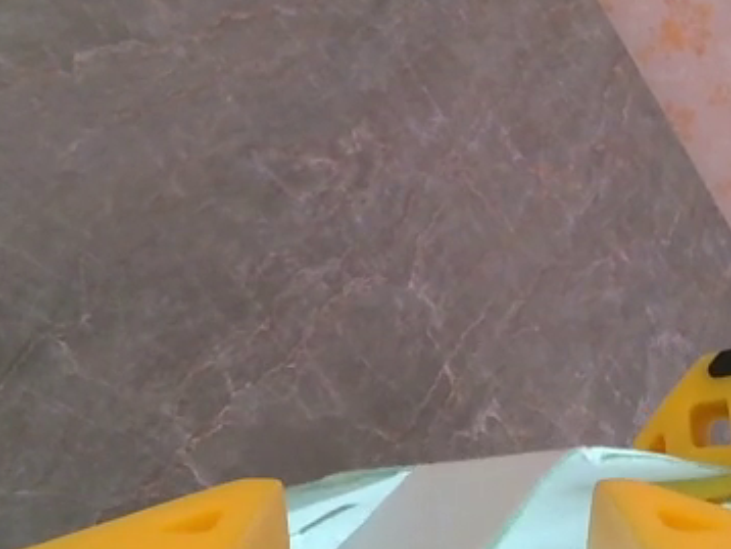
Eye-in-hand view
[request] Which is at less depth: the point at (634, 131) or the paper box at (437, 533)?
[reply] The paper box at (437, 533)
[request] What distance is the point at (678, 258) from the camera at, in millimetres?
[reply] 565 mm
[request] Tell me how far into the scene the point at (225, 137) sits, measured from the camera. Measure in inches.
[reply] 14.6 in
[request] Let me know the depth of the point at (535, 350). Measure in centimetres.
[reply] 43.6 cm
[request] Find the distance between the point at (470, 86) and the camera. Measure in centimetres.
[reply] 49.8 cm
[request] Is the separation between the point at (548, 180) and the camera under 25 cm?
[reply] No
